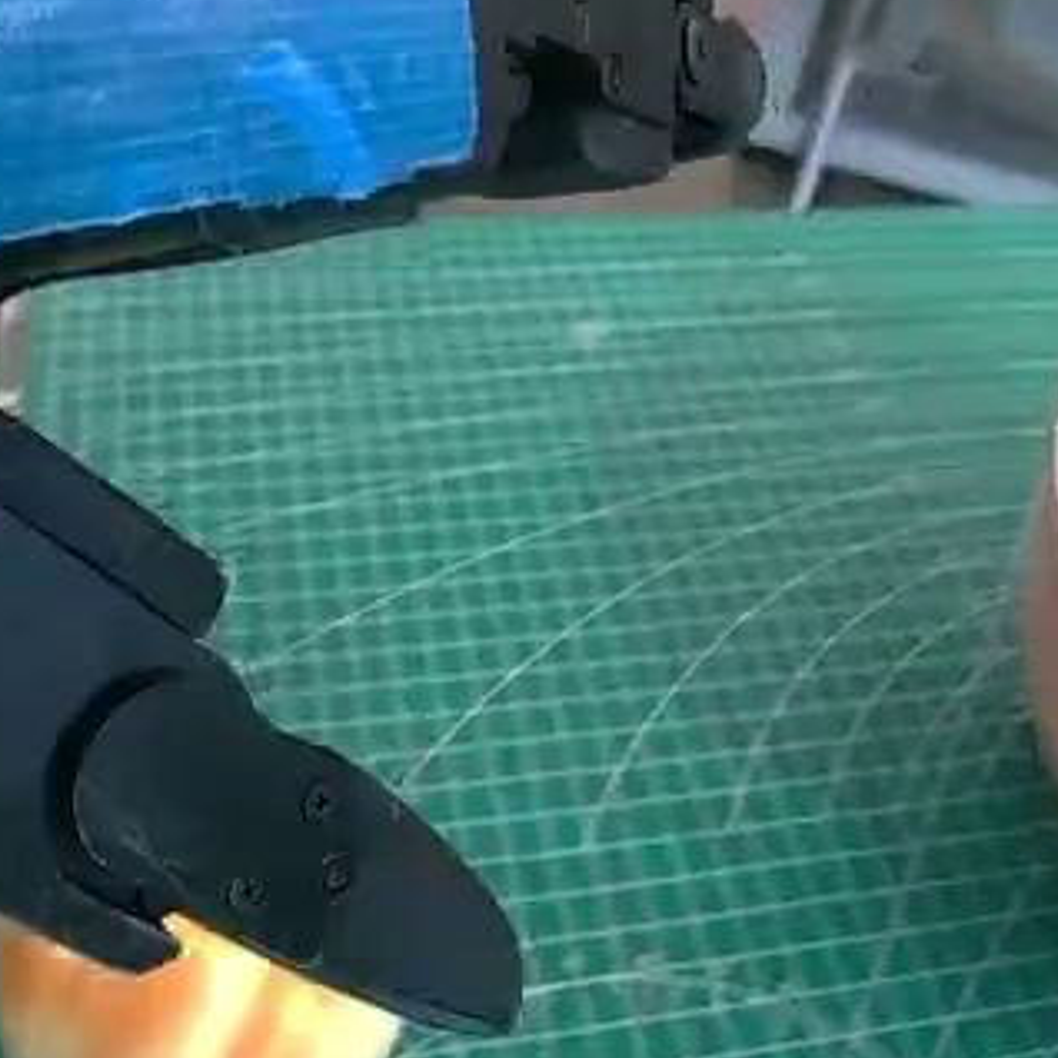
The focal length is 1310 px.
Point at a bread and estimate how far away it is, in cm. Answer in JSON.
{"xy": [211, 1053], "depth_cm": 22.2}
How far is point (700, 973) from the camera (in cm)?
28.3
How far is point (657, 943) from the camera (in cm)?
28.7
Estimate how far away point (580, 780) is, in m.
0.313
